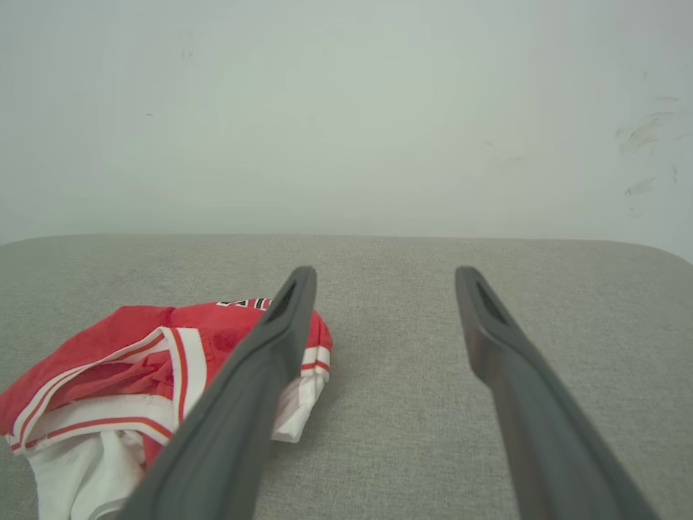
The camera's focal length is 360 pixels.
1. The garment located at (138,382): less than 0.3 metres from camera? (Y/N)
Y.
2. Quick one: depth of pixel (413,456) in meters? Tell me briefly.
Pixel (413,456) lies at roughly 0.23 metres from the camera.
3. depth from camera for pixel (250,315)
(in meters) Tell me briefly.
The picture puts pixel (250,315) at a depth of 0.26 metres.
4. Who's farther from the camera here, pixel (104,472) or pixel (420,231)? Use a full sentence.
Comparing how far pixel (104,472) and pixel (420,231) are from the camera, the farther is pixel (420,231).
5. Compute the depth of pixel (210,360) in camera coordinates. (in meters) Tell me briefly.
Pixel (210,360) lies at roughly 0.23 metres from the camera.
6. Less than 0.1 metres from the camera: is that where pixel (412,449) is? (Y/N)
N.
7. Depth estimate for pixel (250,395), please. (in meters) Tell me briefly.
The distance between the lens and pixel (250,395) is 0.07 metres.
